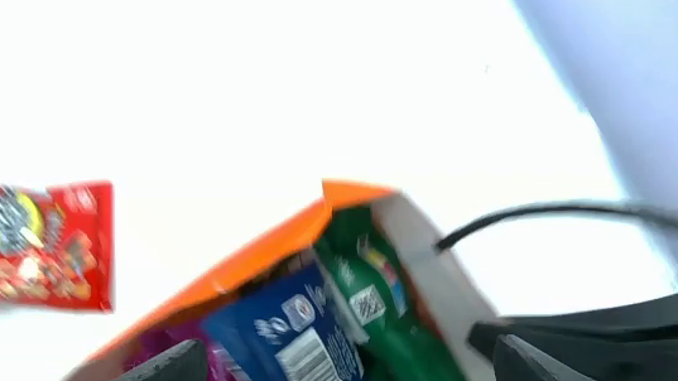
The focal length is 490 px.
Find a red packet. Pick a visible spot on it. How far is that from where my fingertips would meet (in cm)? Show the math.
Where the fingertips would meet: pixel (350, 344), depth: about 14.8 cm
Red packet: pixel (37, 245), depth: about 37.5 cm
Forward = object depth - fingertip depth = 37.5 - 14.8 = 22.7 cm
Right of the fingertips: about -25.4 cm
Down from the fingertips: about -3.8 cm
Straight-line distance = sqrt(forward^2 + right^2 + down^2) = sqrt(22.7^2 + (-25.4)^2 + (-3.8)^2) = 34.3 cm
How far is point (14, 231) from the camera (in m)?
0.37
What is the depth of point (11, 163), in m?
0.41
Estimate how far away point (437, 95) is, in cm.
56.2
